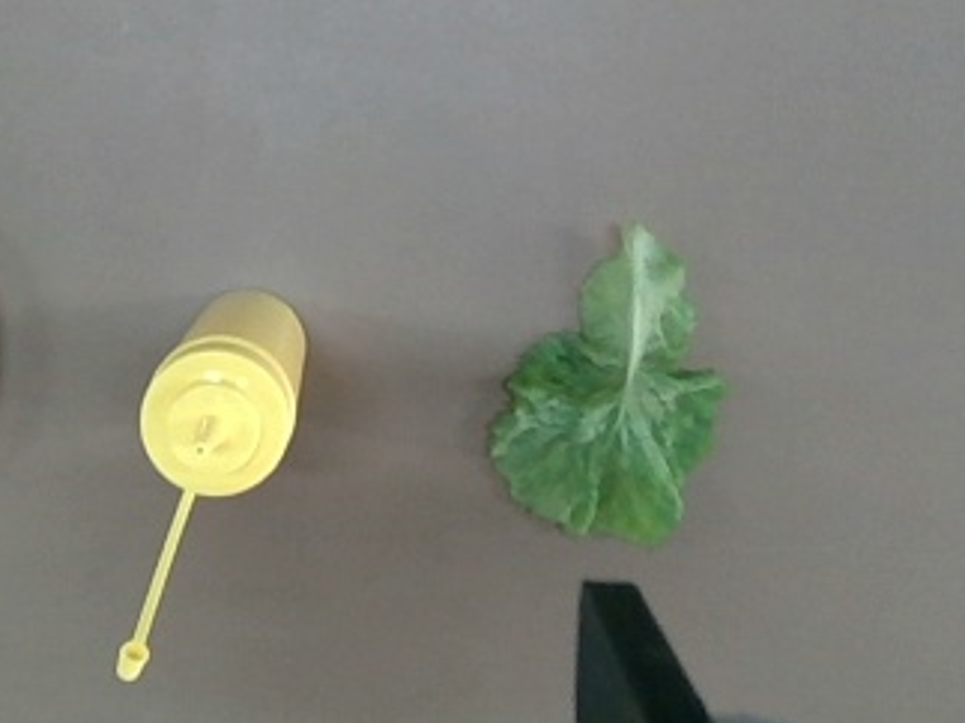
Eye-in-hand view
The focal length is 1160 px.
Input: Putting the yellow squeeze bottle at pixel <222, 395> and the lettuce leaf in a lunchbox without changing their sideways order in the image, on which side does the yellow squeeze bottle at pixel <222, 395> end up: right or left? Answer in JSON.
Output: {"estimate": "left"}
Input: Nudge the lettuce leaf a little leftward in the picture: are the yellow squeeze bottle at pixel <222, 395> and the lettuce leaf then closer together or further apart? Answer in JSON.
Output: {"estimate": "closer together"}
